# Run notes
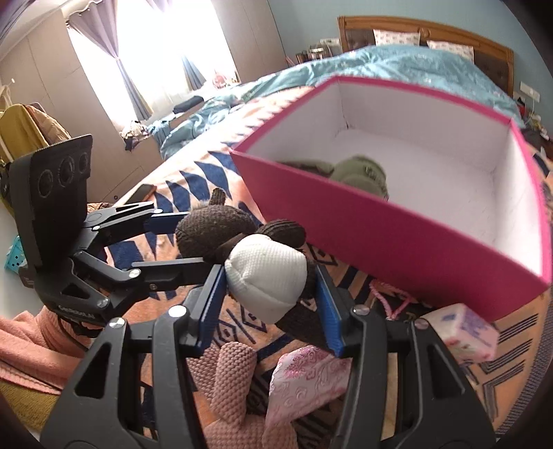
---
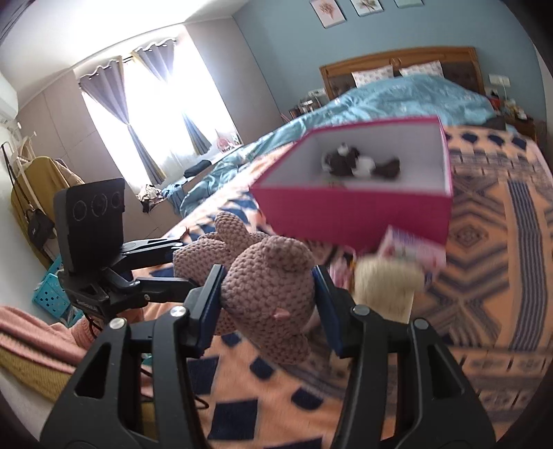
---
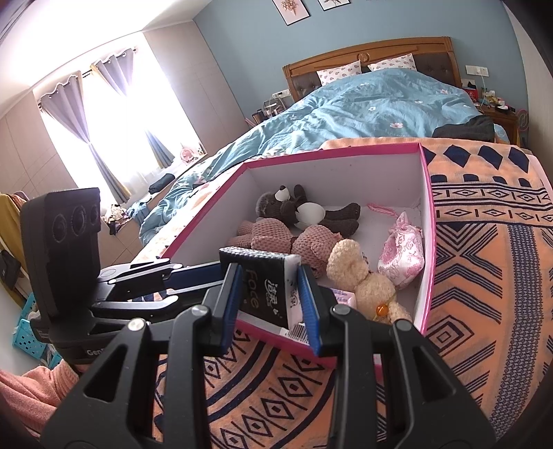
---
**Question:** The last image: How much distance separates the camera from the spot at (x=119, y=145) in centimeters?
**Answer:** approximately 187.7 centimetres

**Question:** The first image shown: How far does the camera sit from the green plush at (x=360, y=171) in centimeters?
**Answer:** approximately 18.5 centimetres

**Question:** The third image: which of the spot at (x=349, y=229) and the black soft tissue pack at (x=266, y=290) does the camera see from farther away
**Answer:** the spot at (x=349, y=229)

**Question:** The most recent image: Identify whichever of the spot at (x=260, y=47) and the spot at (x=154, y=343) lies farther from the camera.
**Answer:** the spot at (x=260, y=47)

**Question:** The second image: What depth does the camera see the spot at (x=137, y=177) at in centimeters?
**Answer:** approximately 204.9 centimetres

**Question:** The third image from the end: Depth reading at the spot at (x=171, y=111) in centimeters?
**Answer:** approximately 203.1 centimetres

